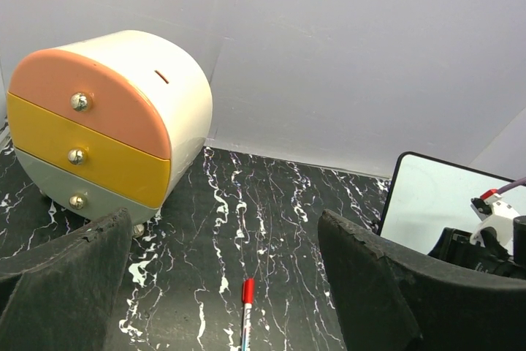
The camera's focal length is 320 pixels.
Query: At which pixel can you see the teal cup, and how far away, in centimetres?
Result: No teal cup in view.
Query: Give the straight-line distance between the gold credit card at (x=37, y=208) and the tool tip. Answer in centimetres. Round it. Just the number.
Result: Not in this picture.
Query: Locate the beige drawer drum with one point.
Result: (x=107, y=117)
